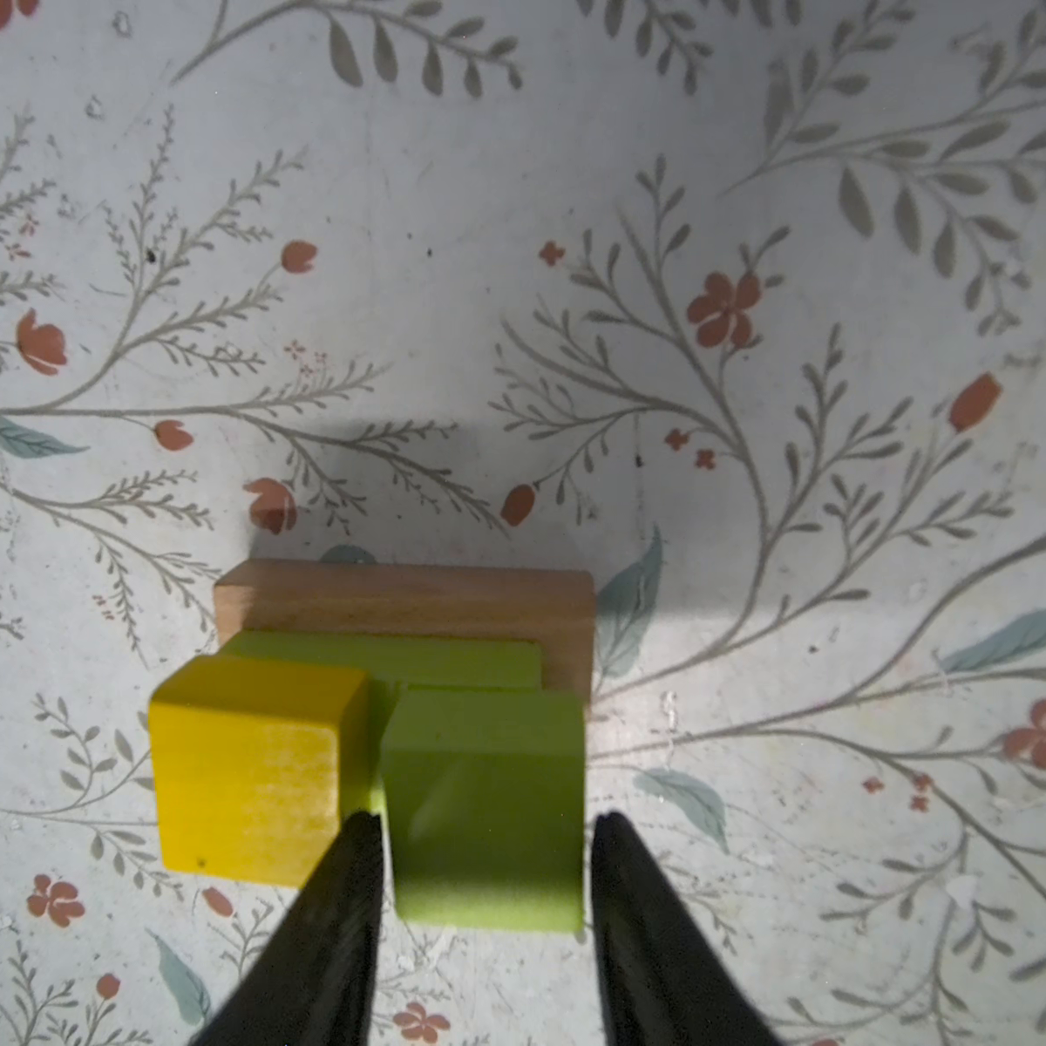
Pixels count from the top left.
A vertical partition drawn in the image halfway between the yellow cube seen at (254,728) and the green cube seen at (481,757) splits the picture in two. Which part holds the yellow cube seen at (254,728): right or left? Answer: left
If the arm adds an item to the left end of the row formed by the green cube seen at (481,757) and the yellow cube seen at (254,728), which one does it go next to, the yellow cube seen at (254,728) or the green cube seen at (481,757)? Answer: the yellow cube
